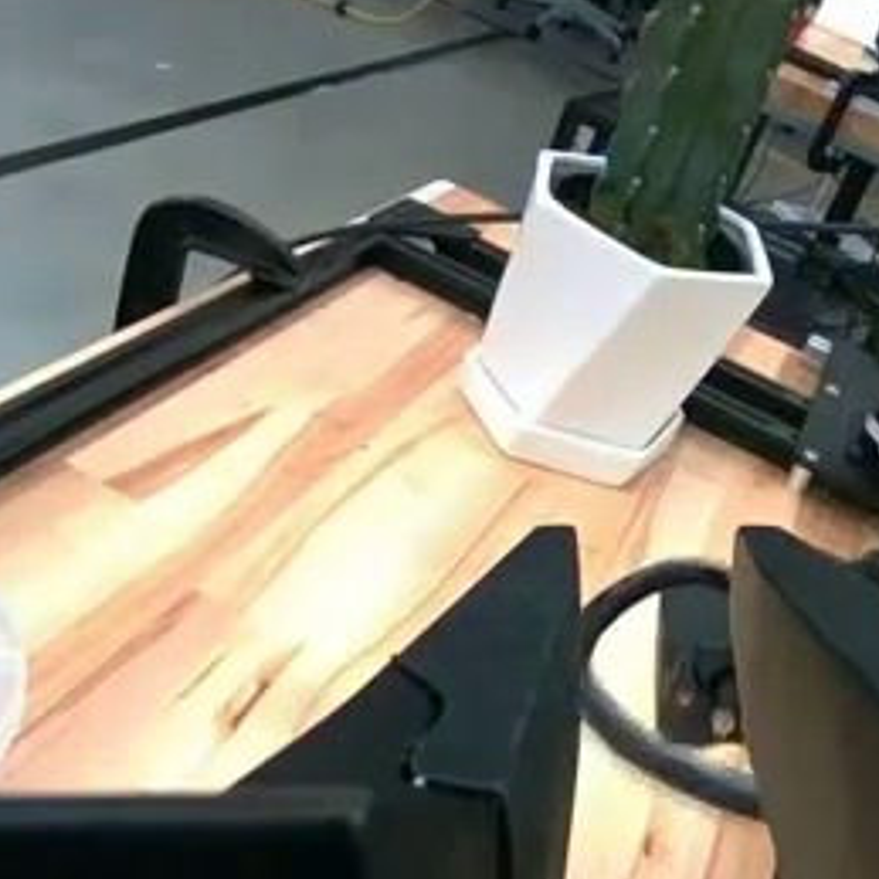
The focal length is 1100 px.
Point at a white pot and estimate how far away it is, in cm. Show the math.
Pixel: (612, 327)
Endpoints: (500, 287), (714, 364)
Apparent size = √((714 - 500)² + (364 - 287)²) = 227 px
Actual size ≈ 12.0 cm
Distance from the camera = focal length × actual size / apparent size = 1100 × 12.0 / 227 = 58.1 cm
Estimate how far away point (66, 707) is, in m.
0.377
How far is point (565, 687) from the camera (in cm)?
7.9
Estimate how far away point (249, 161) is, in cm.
293.3
